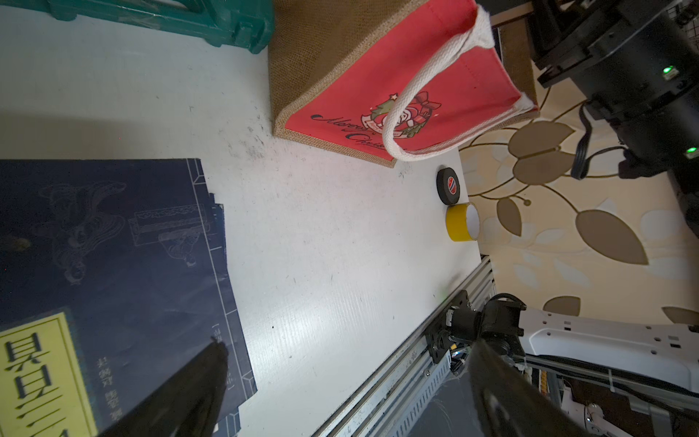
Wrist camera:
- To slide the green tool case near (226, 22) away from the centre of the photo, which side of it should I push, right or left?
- right
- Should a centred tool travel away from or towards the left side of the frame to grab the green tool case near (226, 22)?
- towards
